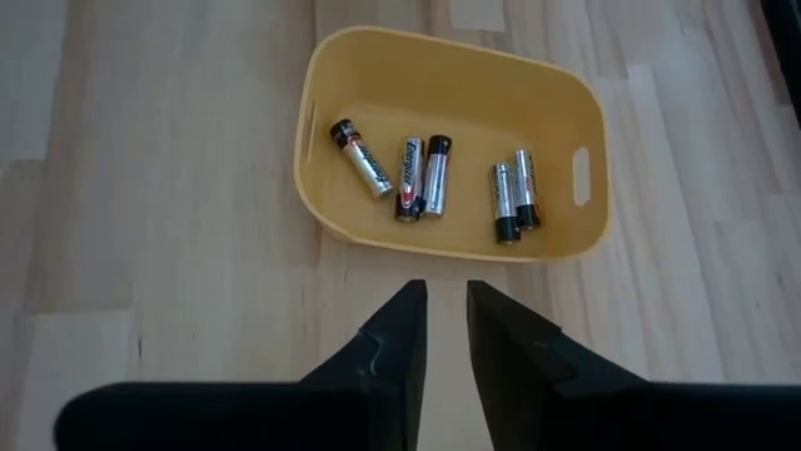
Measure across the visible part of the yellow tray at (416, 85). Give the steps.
Real size ≈ 11.5 cm
Edge pixels: (439, 255), (474, 46)
Size in pixels = √((474 - 439)² + (255 - 46)²) = 212 px
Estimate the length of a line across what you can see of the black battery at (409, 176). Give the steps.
Real size ≈ 5.1 cm
Edge pixels: (409, 138), (409, 221)
Size in pixels = 221 - 138 = 83 px
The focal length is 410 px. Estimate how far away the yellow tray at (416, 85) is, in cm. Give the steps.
Distance = focal length × real size / size in pixels = 410 × 11.5 / 212 = 22.2 cm
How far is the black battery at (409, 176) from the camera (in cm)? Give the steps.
Distance = focal length × real size / size in pixels = 410 × 5.1 / 83 = 25.2 cm
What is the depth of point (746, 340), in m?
0.272
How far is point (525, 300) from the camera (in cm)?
24.5
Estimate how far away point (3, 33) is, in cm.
22.0
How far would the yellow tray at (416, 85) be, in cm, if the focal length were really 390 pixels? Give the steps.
Distance = focal length × real size / size in pixels = 390 × 11.5 / 212 = 21.2 cm
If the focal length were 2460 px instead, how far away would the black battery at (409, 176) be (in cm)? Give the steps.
Distance = focal length × real size / size in pixels = 2460 × 5.1 / 83 = 151.2 cm
